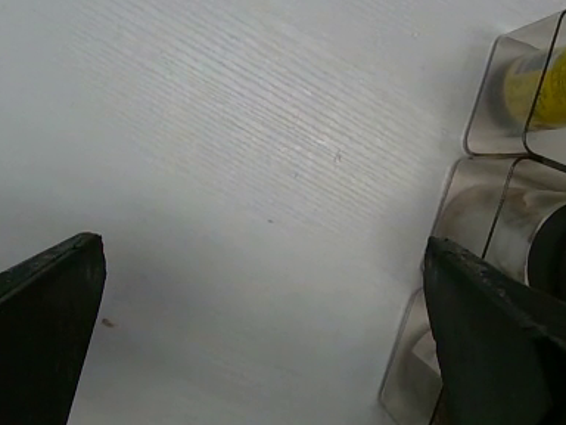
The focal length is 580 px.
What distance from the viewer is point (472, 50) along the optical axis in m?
0.334

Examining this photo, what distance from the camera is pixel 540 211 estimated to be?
10.06 inches

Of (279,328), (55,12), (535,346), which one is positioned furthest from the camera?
(279,328)

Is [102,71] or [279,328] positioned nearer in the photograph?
[102,71]

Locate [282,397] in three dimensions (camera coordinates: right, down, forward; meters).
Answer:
(0.000, 0.103, 0.329)

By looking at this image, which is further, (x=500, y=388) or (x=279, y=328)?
(x=279, y=328)

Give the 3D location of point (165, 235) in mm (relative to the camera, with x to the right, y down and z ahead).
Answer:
(-63, 12, 310)

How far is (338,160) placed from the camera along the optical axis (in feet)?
1.065

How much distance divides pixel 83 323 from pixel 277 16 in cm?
22.4

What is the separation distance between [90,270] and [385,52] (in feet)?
0.776

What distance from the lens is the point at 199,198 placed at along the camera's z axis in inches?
12.28

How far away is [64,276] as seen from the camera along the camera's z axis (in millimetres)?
124

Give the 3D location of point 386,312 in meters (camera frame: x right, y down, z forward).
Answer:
(0.060, 0.057, 0.337)

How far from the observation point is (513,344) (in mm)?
91

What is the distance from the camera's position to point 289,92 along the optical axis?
317 mm

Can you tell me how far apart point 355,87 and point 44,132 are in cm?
16.8

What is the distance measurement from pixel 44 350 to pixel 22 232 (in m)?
0.201

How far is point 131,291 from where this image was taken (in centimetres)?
30.9

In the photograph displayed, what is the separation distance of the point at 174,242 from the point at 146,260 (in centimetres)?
1.7

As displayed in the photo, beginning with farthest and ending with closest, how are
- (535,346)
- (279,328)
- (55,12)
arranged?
(279,328) > (55,12) > (535,346)

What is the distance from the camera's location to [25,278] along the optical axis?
111mm

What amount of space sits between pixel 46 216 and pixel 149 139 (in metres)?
0.066

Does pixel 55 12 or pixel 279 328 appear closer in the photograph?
pixel 55 12
